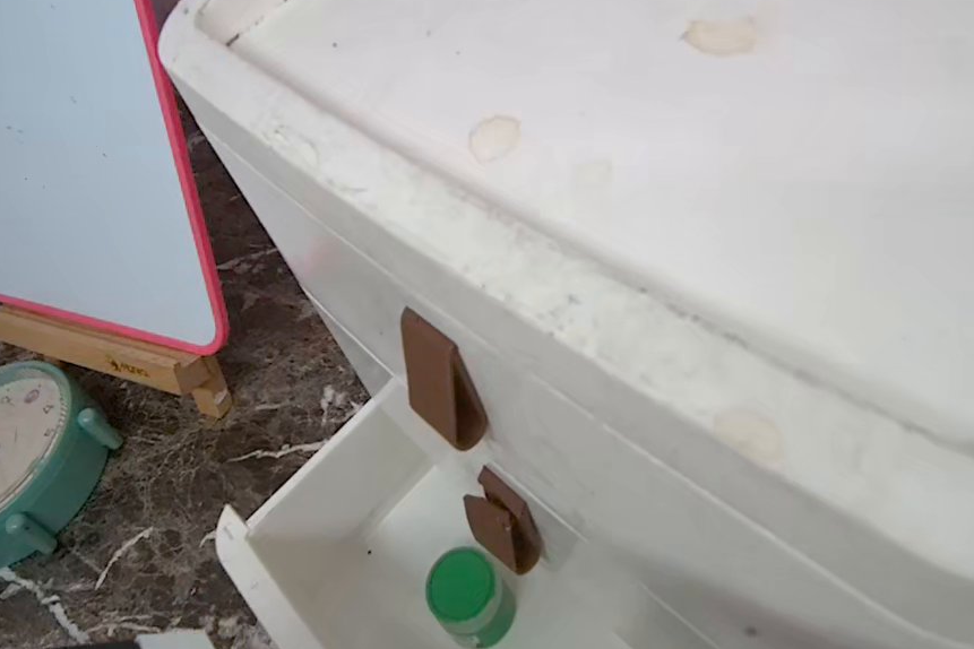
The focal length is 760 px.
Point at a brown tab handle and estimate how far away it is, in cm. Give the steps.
Location: (439, 389)
Edges: (405, 309), (464, 449)
Size in pixels = sqrt((464 - 405)**2 + (449 - 309)**2) = 152 px
Physical size ~ 3.9 cm
Distance from the camera = focal length * physical size / size in pixels = 760 * 3.9 / 152 = 19.5 cm
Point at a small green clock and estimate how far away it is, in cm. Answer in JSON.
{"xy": [24, 441], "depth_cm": 47.3}
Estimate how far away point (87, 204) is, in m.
0.435
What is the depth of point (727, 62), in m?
0.174
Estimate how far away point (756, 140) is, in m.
0.158
